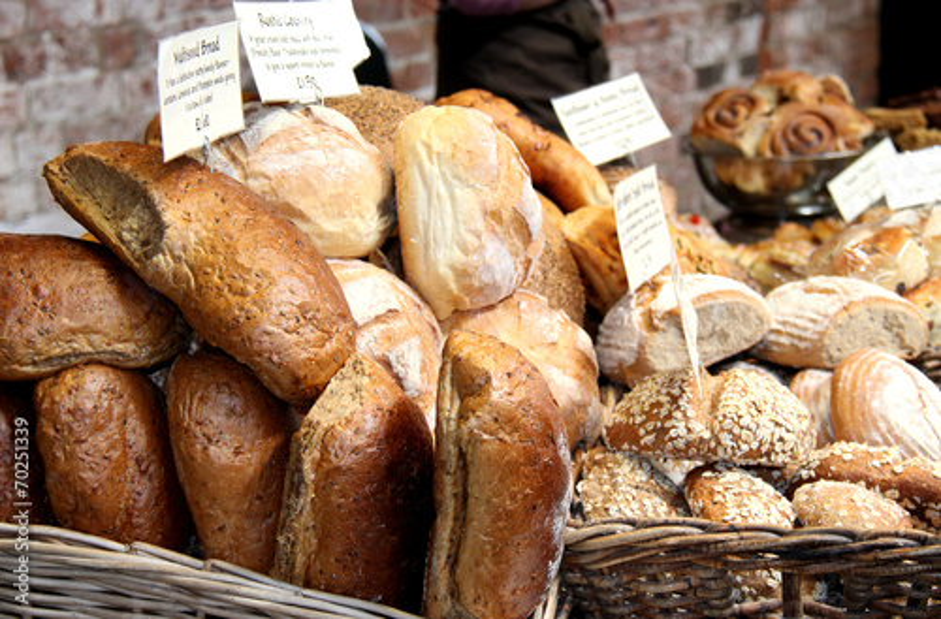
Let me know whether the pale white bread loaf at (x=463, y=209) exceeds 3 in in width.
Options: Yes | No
Yes
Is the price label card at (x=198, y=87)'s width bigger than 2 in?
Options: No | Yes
Yes
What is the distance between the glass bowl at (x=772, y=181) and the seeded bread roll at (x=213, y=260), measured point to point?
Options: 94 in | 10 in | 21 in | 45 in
45 in
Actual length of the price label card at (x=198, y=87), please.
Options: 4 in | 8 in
4 in
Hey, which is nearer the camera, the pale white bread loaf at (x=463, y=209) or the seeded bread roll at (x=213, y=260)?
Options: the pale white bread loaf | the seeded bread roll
the seeded bread roll
